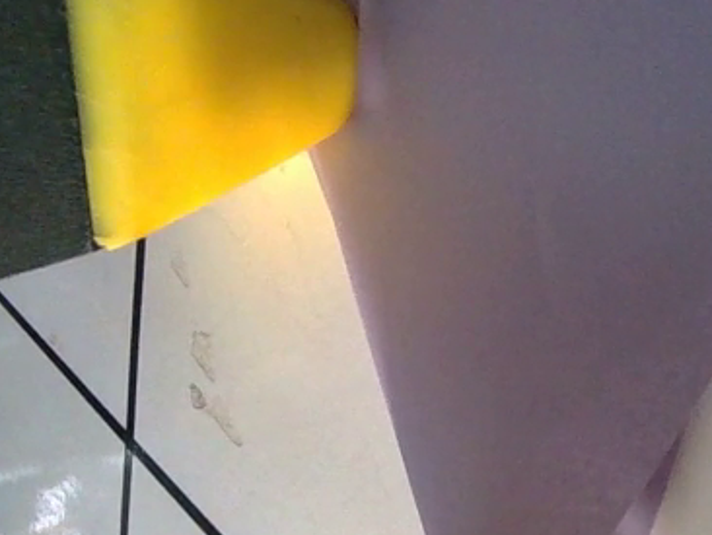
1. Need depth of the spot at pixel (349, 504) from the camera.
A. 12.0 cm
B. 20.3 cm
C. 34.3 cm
A. 12.0 cm
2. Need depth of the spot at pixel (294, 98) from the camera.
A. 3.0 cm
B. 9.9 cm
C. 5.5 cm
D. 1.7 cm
B. 9.9 cm
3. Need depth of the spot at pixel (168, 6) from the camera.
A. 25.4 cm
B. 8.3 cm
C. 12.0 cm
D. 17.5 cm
B. 8.3 cm
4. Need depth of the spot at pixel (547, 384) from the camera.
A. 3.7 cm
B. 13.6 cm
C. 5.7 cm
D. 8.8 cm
D. 8.8 cm
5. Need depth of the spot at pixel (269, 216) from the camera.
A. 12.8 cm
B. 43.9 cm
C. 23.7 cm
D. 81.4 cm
A. 12.8 cm
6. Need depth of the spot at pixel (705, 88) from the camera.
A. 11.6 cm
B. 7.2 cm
B. 7.2 cm
